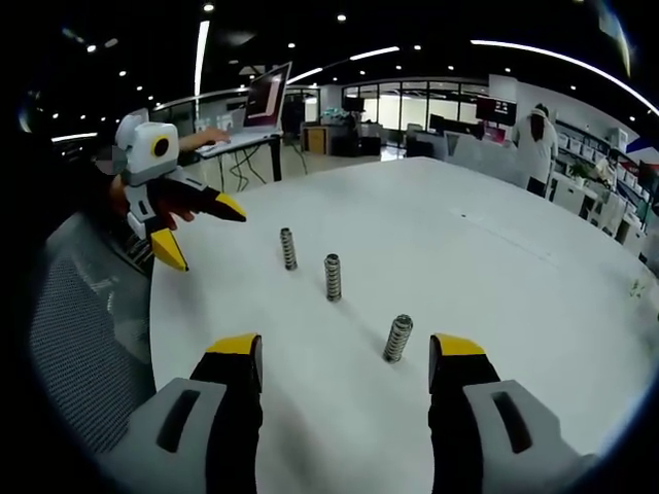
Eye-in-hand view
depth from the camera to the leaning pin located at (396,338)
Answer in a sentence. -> It's about 152 mm away.
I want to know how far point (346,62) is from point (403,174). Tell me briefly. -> About 5788 mm apart.
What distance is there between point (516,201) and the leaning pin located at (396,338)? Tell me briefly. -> Just about 712 mm.
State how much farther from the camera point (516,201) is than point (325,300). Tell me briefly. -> About 306 mm further away.
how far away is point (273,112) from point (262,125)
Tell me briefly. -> Looks like 84 mm.
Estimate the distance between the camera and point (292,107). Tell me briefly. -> Approximately 4992 mm.
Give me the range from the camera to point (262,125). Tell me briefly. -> Roughly 644 mm.
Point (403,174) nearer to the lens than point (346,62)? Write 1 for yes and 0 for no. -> 1
